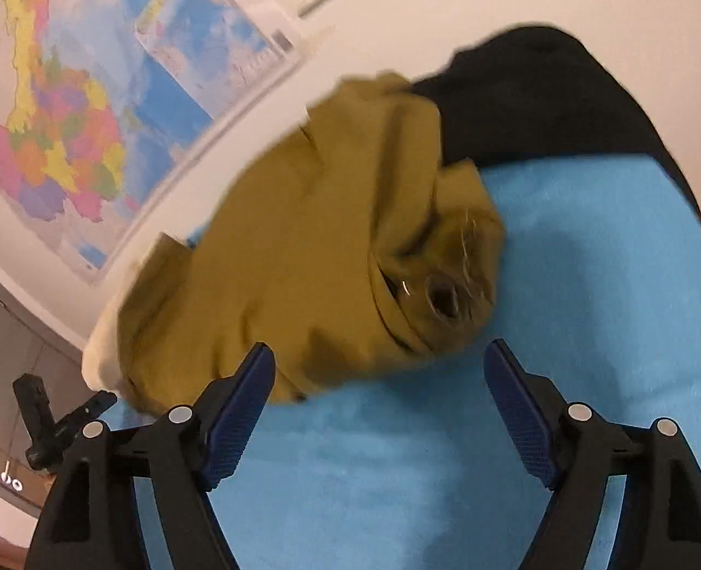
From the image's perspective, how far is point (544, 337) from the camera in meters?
0.14

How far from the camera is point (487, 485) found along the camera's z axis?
11.5 centimetres

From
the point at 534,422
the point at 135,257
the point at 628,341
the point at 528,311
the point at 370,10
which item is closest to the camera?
the point at 534,422

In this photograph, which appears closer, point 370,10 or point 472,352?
point 472,352

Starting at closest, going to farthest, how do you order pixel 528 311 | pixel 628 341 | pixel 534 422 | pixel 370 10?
pixel 534 422 → pixel 628 341 → pixel 528 311 → pixel 370 10

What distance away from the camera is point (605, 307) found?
0.12m

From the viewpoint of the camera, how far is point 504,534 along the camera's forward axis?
99 millimetres

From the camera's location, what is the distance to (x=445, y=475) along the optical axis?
0.427 ft

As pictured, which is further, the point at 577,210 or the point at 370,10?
the point at 370,10

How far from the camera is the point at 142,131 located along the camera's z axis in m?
0.36

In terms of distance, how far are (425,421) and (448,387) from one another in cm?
2.0

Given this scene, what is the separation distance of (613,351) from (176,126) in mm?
478

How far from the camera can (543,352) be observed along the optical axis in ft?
0.43

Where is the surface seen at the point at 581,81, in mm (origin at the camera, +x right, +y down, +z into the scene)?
(160, -141, 160)

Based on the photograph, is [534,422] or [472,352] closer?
[534,422]

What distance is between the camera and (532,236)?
16.5cm

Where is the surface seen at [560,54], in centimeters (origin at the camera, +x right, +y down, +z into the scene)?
(16.3, -17.9, 17.8)

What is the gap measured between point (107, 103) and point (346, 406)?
18.68 inches

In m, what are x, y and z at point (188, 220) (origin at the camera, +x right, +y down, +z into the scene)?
(-0.272, -0.102, 0.505)

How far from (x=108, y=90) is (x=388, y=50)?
364 millimetres

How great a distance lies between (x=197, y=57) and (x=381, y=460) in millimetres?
398

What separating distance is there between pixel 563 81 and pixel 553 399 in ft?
0.71

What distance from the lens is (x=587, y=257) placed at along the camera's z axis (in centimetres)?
13.7
